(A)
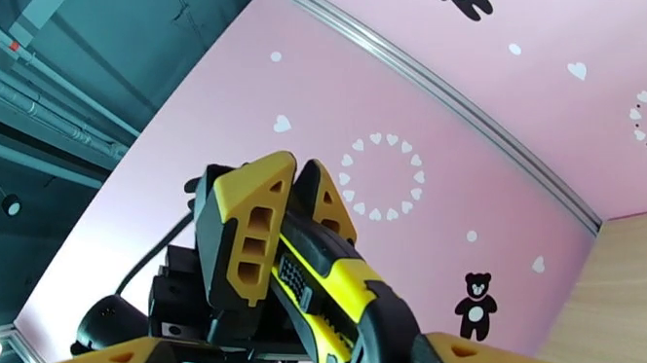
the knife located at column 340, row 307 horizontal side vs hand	Right.
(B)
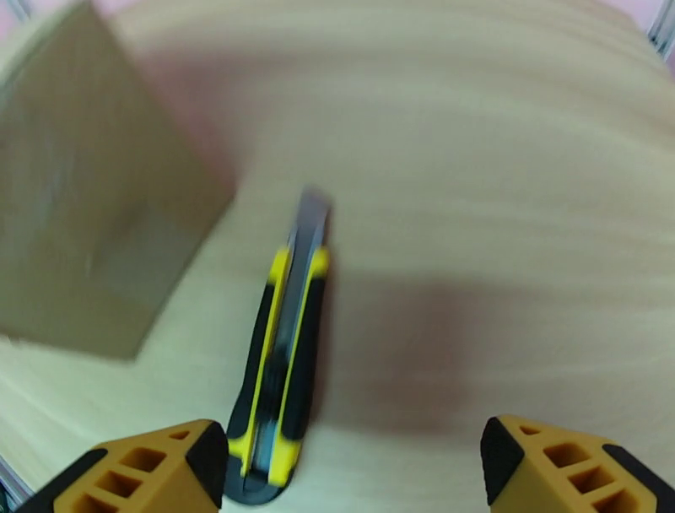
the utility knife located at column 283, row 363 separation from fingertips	8.7 centimeters.
